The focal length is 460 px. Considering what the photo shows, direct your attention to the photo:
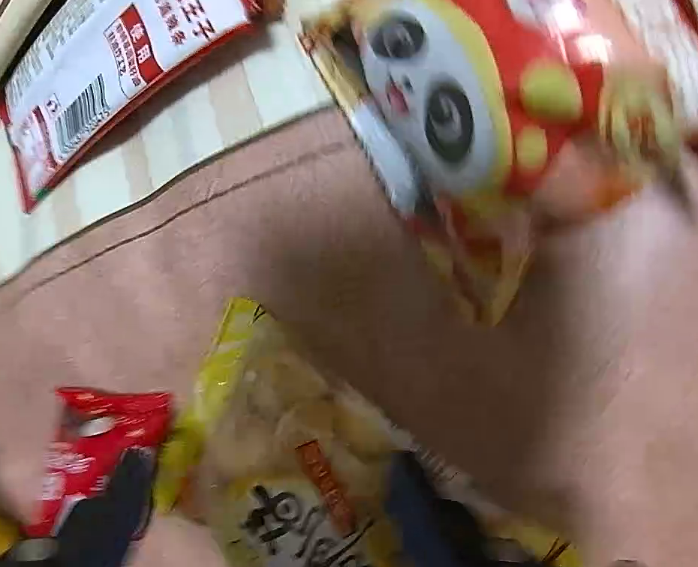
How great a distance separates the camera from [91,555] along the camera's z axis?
6.6cm

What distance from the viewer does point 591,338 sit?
132 mm

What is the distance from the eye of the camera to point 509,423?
0.456ft

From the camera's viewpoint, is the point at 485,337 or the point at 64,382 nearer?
the point at 485,337

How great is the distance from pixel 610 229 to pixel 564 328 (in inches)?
1.36

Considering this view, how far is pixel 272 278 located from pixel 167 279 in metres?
0.042

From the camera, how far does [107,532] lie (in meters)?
0.073

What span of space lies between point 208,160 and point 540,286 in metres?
0.118

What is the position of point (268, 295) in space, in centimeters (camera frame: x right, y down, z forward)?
(-2.7, 0.4, 15.4)

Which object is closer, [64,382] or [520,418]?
[520,418]

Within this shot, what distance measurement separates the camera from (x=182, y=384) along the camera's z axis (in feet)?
0.533

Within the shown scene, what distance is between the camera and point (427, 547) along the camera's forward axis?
0.085 metres

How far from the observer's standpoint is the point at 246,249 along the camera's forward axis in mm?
155

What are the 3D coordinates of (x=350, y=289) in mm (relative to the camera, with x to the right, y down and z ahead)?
(0, 2, 148)

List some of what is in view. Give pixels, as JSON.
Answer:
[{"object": "larger yellow chip bag", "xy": [315, 519]}, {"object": "panda snack bag", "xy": [503, 76]}, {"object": "red-and-white packet", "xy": [128, 31]}]

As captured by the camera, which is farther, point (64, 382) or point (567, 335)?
point (64, 382)

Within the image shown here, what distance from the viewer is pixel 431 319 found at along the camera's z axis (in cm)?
14.3
